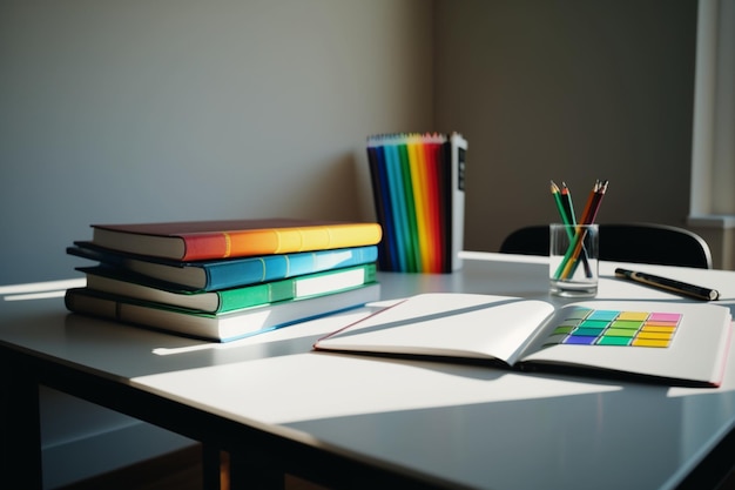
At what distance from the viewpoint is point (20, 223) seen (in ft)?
4.39

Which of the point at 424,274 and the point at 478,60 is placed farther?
the point at 478,60

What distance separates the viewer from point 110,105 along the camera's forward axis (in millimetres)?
1479

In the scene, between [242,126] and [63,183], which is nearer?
[63,183]

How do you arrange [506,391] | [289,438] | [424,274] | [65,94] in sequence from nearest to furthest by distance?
[289,438] < [506,391] < [424,274] < [65,94]

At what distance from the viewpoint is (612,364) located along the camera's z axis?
1.65 feet

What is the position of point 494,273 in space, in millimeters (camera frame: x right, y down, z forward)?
(222, 49, 1128)

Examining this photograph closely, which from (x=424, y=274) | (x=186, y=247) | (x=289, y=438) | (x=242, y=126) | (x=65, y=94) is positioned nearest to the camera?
(x=289, y=438)

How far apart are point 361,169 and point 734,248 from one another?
116 centimetres

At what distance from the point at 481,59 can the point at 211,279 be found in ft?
6.51

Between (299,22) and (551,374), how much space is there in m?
1.64

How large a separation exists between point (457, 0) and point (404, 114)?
493mm

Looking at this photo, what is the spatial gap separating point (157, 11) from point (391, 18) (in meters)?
0.95

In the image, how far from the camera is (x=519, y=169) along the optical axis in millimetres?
2301

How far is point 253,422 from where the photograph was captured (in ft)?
1.37

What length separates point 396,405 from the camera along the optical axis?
0.45 meters

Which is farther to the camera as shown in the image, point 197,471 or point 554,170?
point 554,170

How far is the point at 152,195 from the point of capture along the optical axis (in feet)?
5.15

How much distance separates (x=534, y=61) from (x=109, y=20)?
55.4 inches

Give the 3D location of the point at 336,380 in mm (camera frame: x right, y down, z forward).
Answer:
(-24, 106, 507)

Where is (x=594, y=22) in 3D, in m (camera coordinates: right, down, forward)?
(0.74, -0.72, 2.10)

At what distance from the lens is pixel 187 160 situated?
5.38 ft

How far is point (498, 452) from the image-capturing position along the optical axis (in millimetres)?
367
